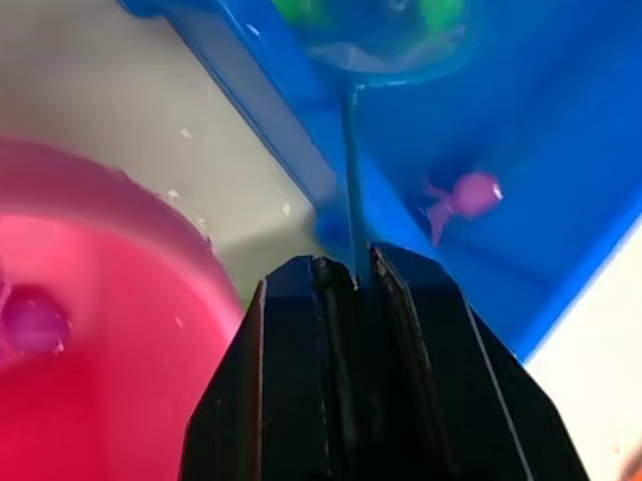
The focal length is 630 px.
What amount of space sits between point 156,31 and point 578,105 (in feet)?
0.56

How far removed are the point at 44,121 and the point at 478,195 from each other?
0.15 meters

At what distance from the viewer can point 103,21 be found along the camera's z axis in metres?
0.17

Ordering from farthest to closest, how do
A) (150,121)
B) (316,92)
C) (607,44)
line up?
(607,44) > (150,121) > (316,92)

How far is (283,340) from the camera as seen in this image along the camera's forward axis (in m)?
0.07

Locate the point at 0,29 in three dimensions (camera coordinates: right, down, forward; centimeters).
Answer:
(-8.4, -5.5, 16.1)

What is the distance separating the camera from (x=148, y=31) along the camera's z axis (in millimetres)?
180

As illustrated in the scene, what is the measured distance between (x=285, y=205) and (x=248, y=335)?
0.16 meters

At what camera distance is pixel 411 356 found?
64 mm

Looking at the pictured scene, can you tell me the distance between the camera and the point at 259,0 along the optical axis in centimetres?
12.2

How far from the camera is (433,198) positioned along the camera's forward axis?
0.811ft

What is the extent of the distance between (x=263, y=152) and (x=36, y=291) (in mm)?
86

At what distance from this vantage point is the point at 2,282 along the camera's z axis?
168 mm

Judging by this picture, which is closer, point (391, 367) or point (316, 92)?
point (391, 367)

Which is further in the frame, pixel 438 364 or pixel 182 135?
pixel 182 135

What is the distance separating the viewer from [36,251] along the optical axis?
17.0 cm

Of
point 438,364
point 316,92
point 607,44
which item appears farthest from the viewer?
point 607,44

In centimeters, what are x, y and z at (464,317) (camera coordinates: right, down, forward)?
(1.5, 0.8, 6.8)

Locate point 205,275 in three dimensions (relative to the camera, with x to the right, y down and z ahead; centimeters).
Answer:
(-2.4, 0.7, 13.3)

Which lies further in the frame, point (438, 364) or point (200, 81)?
point (200, 81)

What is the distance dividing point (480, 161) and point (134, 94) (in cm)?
14.0

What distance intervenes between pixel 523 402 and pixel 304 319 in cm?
2.4

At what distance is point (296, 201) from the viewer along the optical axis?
9.10 inches
